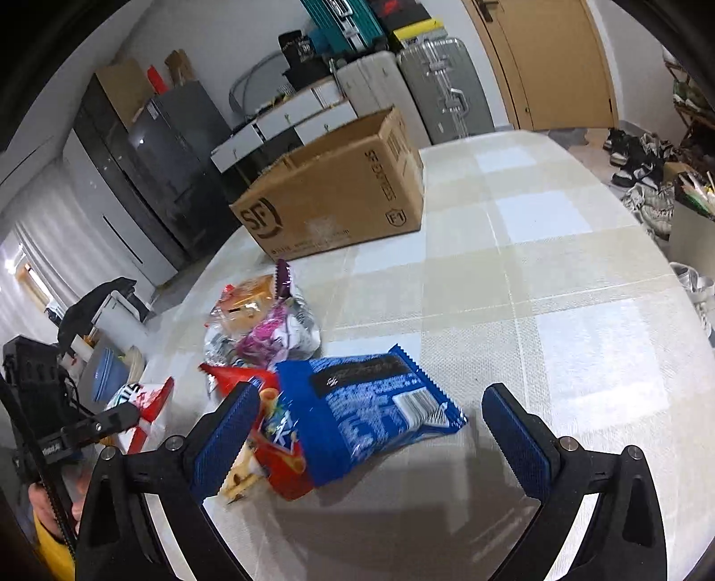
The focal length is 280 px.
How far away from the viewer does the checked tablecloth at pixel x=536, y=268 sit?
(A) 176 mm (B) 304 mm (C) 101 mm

(A)

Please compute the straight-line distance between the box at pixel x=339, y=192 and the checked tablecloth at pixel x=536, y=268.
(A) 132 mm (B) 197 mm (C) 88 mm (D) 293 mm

(B)

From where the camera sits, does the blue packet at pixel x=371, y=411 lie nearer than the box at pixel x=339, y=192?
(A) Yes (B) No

(A)

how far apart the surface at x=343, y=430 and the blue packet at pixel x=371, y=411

15 mm

